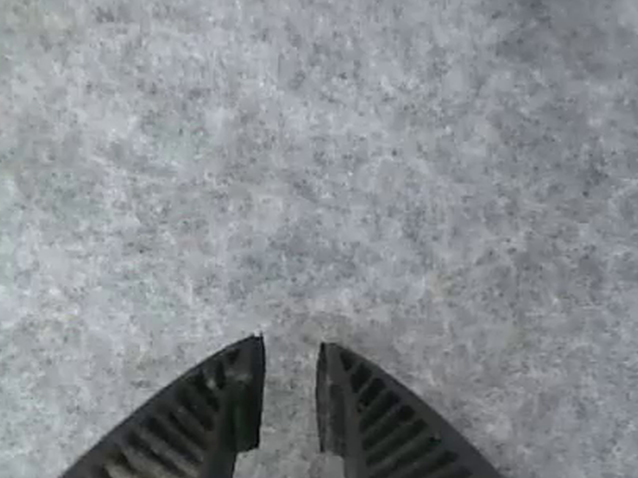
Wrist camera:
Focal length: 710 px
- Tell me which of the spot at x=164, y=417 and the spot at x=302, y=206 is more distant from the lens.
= spot at x=302, y=206
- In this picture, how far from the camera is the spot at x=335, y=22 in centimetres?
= 14.6
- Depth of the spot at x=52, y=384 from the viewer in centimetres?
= 13.5
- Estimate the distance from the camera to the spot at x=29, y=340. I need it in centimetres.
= 13.6
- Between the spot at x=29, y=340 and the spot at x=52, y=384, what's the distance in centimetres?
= 0.9
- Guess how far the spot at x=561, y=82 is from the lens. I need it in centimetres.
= 14.7
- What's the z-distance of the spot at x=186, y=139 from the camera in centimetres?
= 14.1
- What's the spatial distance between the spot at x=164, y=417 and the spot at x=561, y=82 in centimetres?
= 10.3
